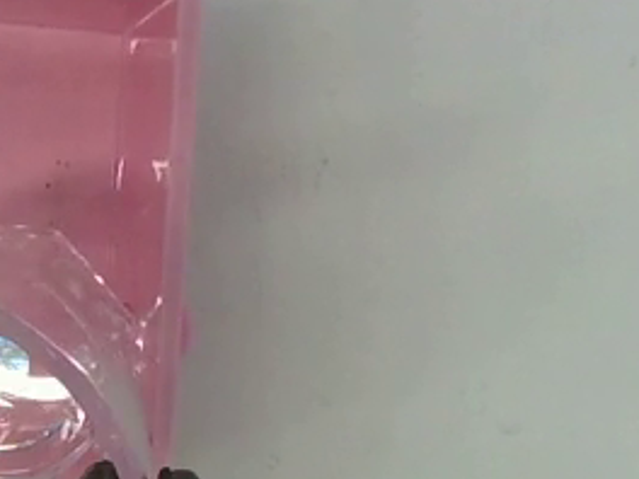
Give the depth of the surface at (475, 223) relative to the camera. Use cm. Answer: approximately 29.0 centimeters
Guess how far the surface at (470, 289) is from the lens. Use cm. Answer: approximately 29.2 centimeters
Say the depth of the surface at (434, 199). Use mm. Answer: approximately 285 millimeters
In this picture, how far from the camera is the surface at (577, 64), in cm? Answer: approximately 29.4 centimeters
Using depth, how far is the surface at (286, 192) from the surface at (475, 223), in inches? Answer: approximately 2.3 inches
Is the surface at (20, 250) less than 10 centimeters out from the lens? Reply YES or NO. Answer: NO
